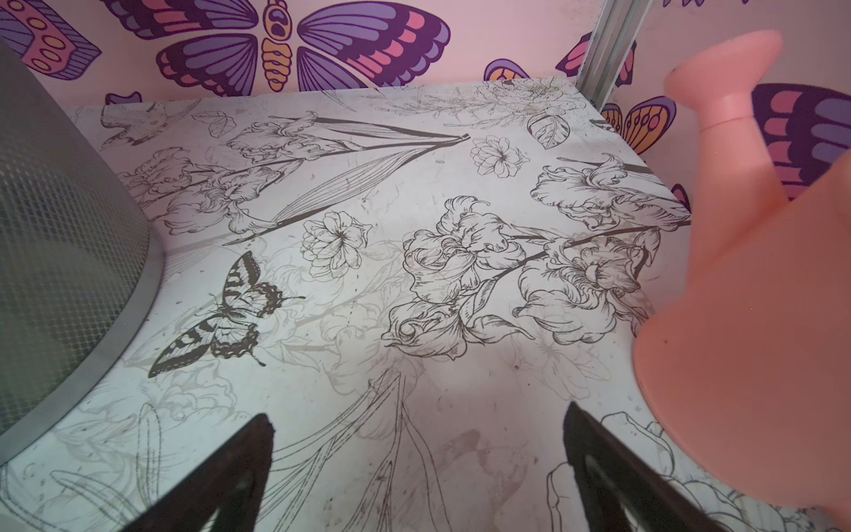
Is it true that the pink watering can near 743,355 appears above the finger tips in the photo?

Yes.

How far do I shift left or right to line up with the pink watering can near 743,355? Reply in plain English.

Measured left/right from the fingertips, the pink watering can near 743,355 sits 13 centimeters right.

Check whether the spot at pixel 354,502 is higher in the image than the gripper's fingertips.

No.

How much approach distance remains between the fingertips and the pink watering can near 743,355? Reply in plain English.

The approach depth from the fingertips to the pink watering can near 743,355 is about 3 centimeters.

